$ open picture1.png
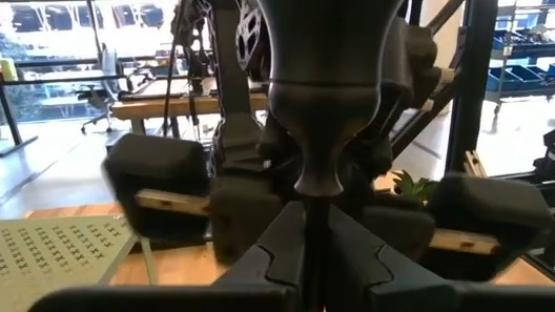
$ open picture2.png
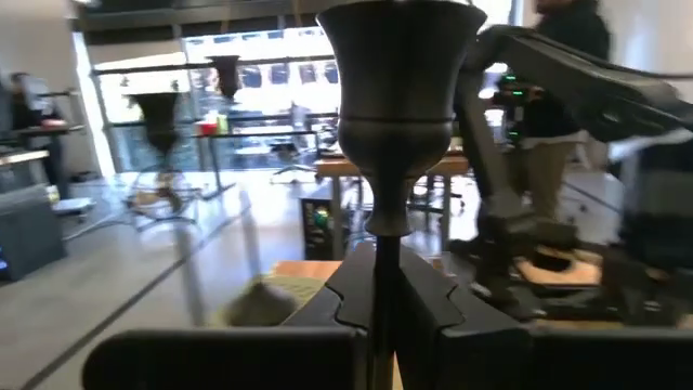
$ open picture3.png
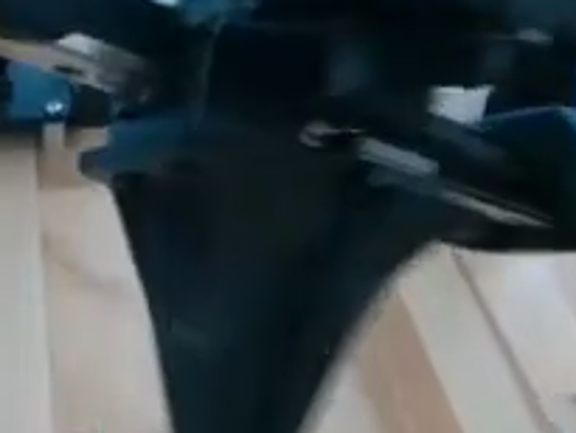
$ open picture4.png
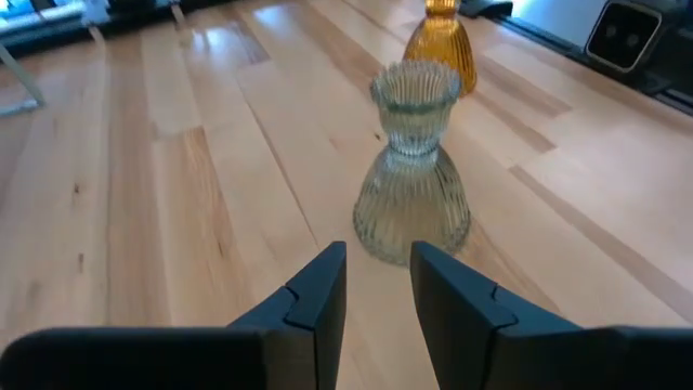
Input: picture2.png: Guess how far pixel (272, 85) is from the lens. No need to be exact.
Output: 429 cm
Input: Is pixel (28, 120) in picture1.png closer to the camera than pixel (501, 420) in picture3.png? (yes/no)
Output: No
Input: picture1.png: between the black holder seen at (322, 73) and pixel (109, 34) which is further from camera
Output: Pixel (109, 34)
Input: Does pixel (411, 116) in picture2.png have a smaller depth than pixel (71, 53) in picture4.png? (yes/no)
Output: Yes
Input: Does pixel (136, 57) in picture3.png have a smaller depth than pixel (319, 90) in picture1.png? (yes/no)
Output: No
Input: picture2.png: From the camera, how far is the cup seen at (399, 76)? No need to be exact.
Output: 8 cm
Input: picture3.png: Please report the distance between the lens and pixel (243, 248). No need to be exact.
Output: 19 cm
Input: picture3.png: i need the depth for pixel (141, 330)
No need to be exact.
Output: 44 cm
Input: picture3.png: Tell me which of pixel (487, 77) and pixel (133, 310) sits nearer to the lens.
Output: Pixel (487, 77)
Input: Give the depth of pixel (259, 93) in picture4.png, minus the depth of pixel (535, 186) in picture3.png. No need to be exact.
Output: 14 cm
